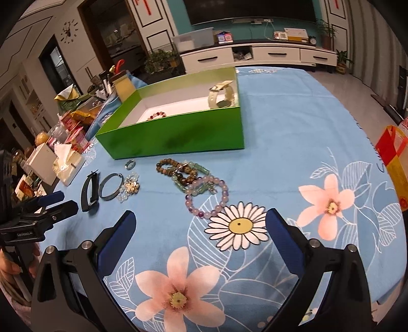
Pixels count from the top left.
The camera sees the surface at (132,46) at a depth of 2.80 metres.
Of the surface at (160,195) and the surface at (302,177), the one farther from the camera is the surface at (160,195).
Comparing the surface at (248,66) and the surface at (90,76), the smaller distance from the camera belongs to the surface at (248,66).
